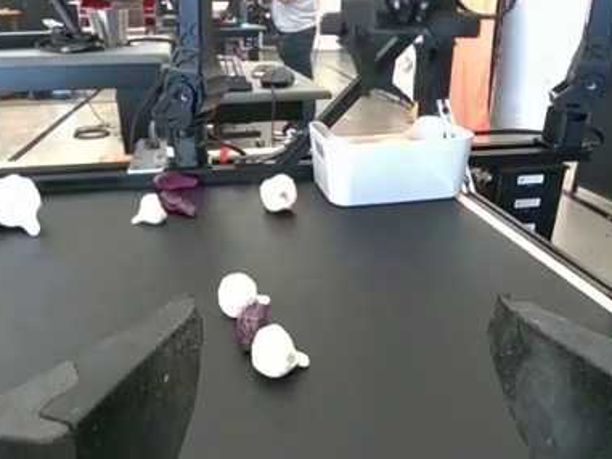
For the point at (497, 443) and the point at (174, 231), which is farther from the camera?
A: the point at (497, 443) B: the point at (174, 231)
=> B
What is the depth value of the point at (289, 161)?
A: 76 cm B: 43 cm
=> A
Range to the point at (607, 264)?
A: 126 cm B: 71 cm C: 223 cm
=> C
How far does the camera sit from the point at (227, 286)?
A: 75 cm B: 132 cm C: 42 cm D: 232 cm
=> C
Who's closer to the camera, the point at (611, 410) or the point at (156, 142)?
A: the point at (611, 410) B: the point at (156, 142)
=> A
